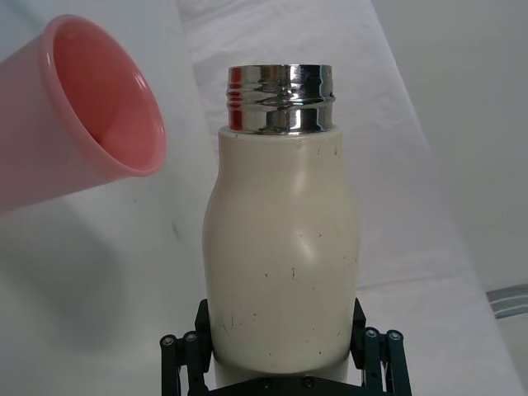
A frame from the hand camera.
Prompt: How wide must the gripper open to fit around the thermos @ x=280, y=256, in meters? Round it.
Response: About 0.06 m.

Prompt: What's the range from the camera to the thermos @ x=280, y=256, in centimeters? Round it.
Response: I'd estimate 11 cm.

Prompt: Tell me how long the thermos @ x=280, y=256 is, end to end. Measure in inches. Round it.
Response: 5 in end to end.

